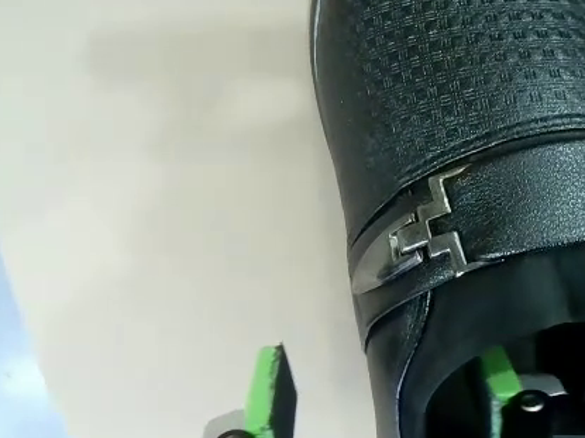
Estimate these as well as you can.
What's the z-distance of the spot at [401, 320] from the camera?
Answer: 113 millimeters
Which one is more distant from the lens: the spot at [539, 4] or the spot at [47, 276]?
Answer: the spot at [47, 276]
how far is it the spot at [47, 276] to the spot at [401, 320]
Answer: 144 millimeters
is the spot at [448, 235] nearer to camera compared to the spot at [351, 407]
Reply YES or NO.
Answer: YES
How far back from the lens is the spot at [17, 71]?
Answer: 161 millimeters
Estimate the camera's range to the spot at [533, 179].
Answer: 99 millimeters
